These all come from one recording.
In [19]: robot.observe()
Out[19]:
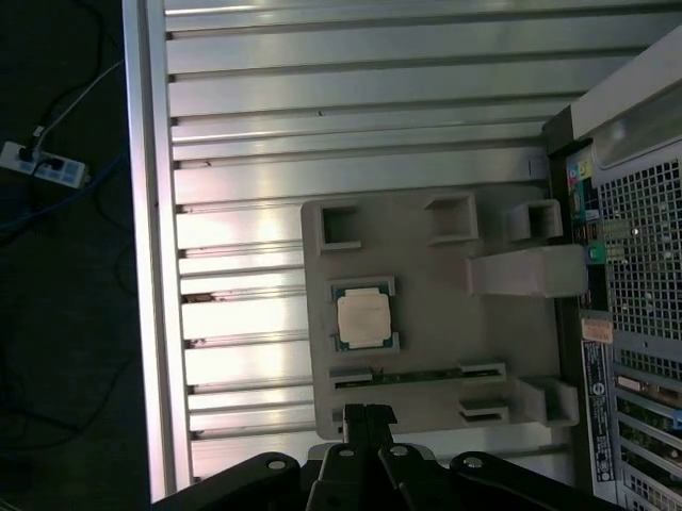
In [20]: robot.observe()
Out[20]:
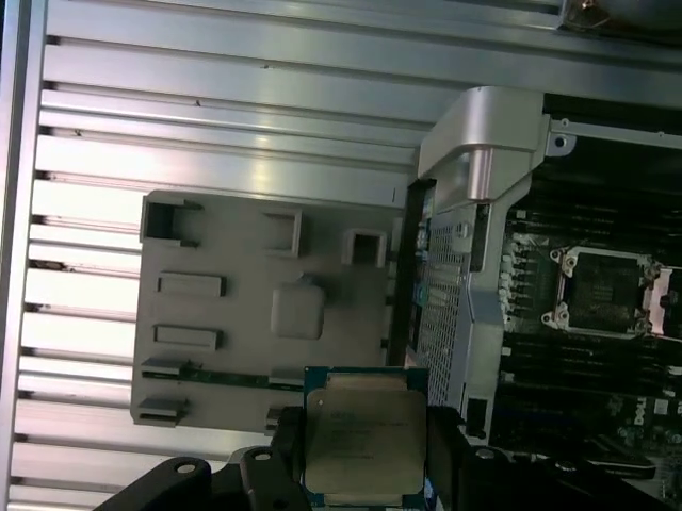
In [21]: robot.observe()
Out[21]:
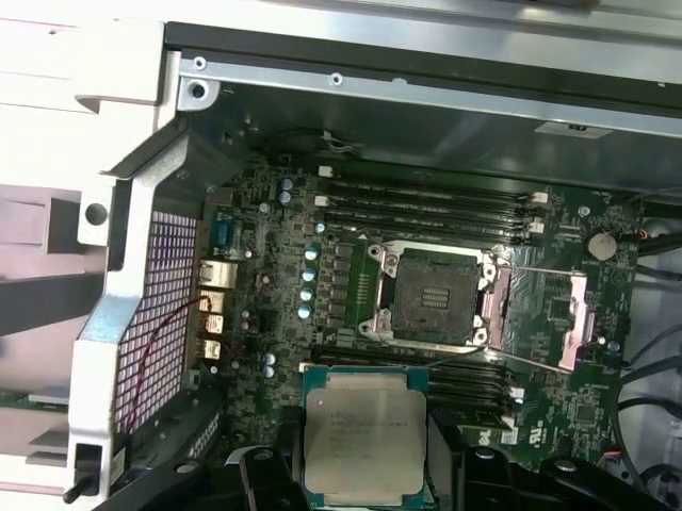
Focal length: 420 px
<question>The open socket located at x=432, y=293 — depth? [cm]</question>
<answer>30.4cm.</answer>
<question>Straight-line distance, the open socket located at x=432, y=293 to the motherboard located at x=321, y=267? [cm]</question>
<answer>8.2cm.</answer>
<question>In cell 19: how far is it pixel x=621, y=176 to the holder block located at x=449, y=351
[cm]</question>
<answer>18.8cm.</answer>
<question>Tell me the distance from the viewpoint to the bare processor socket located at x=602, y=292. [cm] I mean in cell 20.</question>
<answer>36.7cm.</answer>
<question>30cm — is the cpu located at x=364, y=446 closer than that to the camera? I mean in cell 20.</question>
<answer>Yes.</answer>
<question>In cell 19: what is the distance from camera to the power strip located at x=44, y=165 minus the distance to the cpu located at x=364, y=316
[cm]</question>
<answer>81.8cm.</answer>
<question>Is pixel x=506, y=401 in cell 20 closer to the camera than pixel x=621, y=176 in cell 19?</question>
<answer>No.</answer>
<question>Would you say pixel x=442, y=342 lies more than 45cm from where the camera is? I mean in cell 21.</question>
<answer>No.</answer>
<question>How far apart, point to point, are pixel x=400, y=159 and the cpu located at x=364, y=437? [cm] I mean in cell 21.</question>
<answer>19.3cm.</answer>
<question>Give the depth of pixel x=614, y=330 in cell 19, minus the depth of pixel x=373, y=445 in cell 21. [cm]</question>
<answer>16.7cm.</answer>
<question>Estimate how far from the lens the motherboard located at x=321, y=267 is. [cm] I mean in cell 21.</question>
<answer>30.6cm.</answer>
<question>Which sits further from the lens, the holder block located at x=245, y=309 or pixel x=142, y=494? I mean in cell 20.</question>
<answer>The holder block located at x=245, y=309.</answer>
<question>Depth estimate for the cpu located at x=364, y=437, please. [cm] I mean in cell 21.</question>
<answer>15.0cm.</answer>
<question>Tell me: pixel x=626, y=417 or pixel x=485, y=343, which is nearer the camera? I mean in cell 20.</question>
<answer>Pixel x=485, y=343.</answer>
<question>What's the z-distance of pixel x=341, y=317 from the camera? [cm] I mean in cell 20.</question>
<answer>37.4cm.</answer>
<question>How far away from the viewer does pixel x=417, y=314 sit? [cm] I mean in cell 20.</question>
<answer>34.3cm.</answer>
